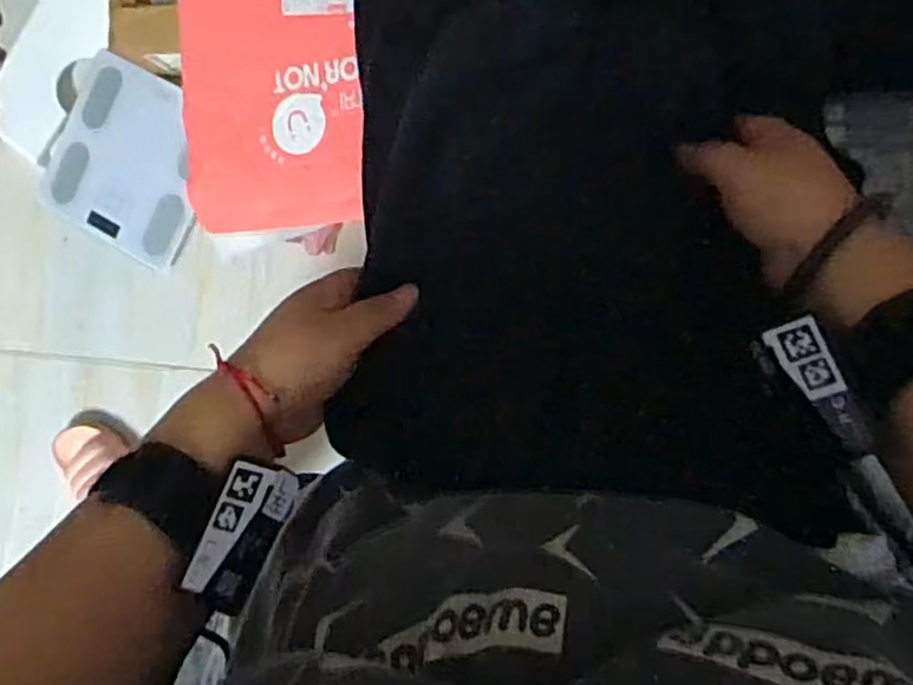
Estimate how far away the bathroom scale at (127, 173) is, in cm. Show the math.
Opposite edges: (119, 56), (119, 249)
Physical span ≈ 28.9 cm
Span in the image = 249 - 56 = 193 px
Focal length ≈ 770 px
Distance = focal length * physical span / span in the image = 770 * 28.9 / 193 = 115.3 cm
